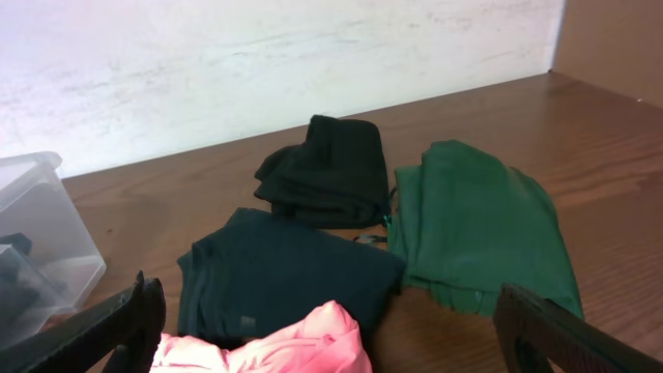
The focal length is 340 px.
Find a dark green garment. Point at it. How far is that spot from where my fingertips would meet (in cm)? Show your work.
Where the fingertips would meet: pixel (327, 308), depth ≈ 9.5 cm
Dark green garment: pixel (474, 236), depth ≈ 26.2 cm
Forward = object depth - fingertip depth = 26.2 - 9.5 = 16.7 cm
Right of the fingertips ≈ 11.5 cm
Down from the fingertips ≈ 0.6 cm
Straight-line distance = √(forward² + right² + down²) = √(16.7² + 11.5² + 0.6²) = 20.3 cm
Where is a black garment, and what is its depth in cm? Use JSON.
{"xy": [323, 187], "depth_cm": 34.4}
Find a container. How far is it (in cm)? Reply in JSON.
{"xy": [52, 262], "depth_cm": 32.7}
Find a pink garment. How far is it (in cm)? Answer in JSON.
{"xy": [314, 346], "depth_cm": 20.6}
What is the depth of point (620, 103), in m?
0.500
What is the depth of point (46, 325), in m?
0.319
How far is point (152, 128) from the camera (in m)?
0.588
